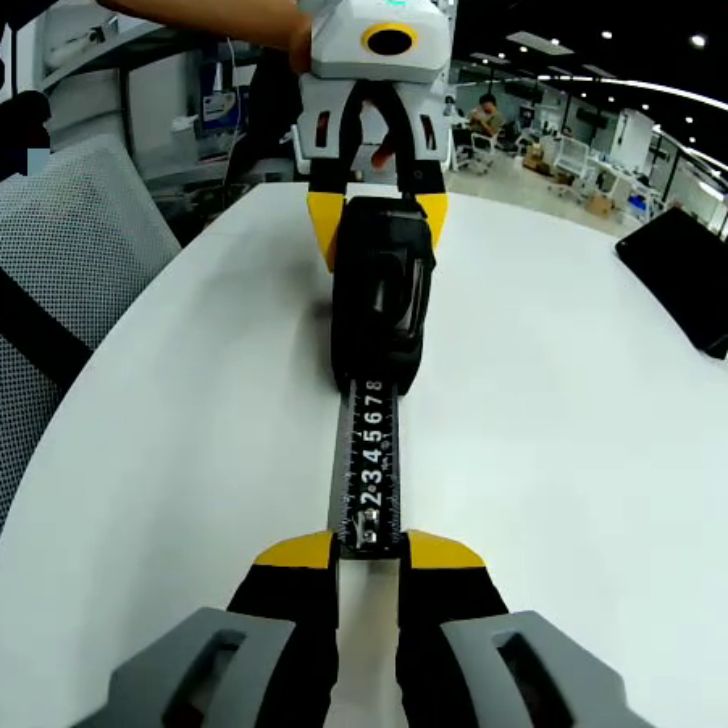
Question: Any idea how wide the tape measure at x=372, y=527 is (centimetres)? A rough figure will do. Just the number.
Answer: 2

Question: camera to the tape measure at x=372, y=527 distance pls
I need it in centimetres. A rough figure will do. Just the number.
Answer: 12

